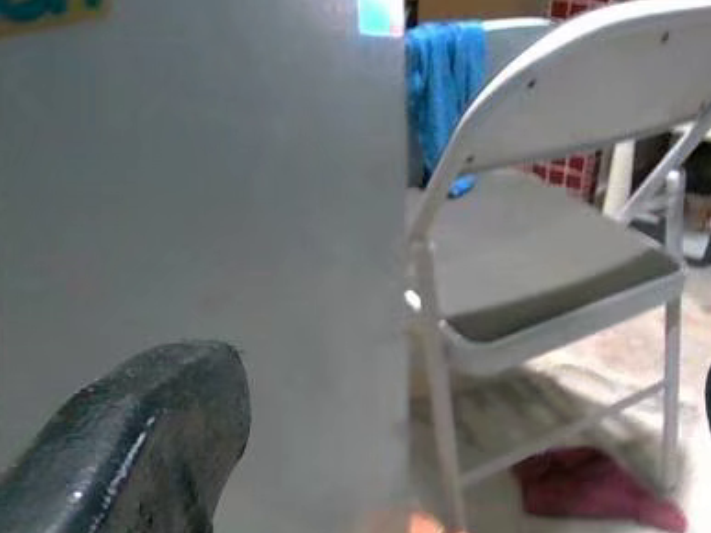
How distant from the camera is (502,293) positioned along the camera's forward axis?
0.872 metres

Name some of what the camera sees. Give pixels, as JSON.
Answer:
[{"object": "red cloth", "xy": [596, 486]}]

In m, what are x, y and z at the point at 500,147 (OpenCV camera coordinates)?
(0.140, -0.113, 0.711)

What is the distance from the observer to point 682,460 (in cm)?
114.1

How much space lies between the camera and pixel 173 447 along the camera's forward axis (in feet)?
0.248

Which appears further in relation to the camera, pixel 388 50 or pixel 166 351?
pixel 388 50

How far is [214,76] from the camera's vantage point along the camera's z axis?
0.366m

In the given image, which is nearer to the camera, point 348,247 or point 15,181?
point 15,181

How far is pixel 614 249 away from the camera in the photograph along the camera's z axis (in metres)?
0.945

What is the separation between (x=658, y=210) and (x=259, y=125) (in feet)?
2.585

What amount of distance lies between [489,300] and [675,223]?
307 millimetres

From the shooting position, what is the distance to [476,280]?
89.6cm

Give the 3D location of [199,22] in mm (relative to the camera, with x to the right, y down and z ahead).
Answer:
(-70, -109, 350)

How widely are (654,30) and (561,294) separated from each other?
317mm

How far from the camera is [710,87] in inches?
32.74

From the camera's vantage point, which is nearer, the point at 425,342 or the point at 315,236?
the point at 315,236

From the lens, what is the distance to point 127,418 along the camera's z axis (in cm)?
7.2

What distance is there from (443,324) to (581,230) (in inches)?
11.14
